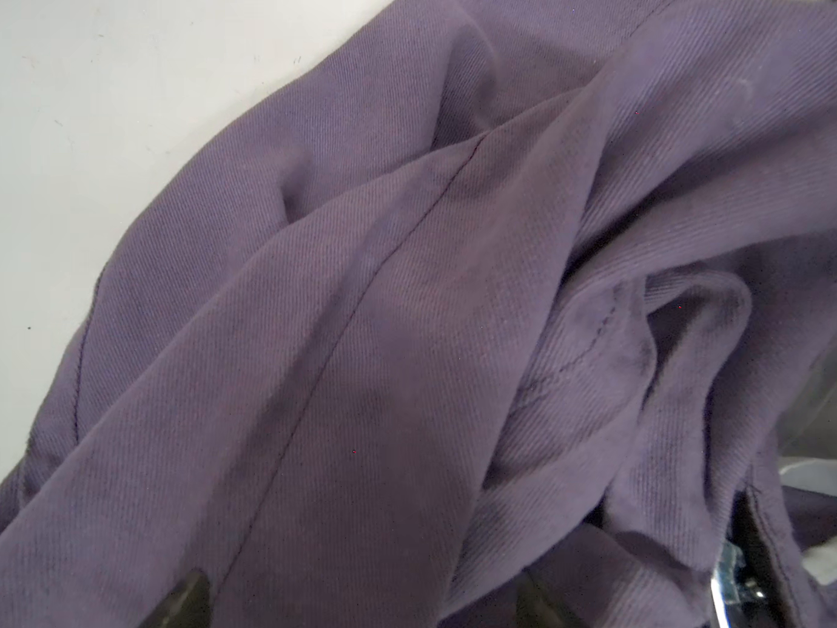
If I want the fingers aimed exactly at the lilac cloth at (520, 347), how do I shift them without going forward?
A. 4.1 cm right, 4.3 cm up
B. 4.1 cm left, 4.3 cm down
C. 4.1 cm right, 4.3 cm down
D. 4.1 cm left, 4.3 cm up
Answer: A. 4.1 cm right, 4.3 cm up
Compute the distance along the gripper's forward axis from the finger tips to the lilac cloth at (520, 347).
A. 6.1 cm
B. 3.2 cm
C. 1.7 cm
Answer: B. 3.2 cm
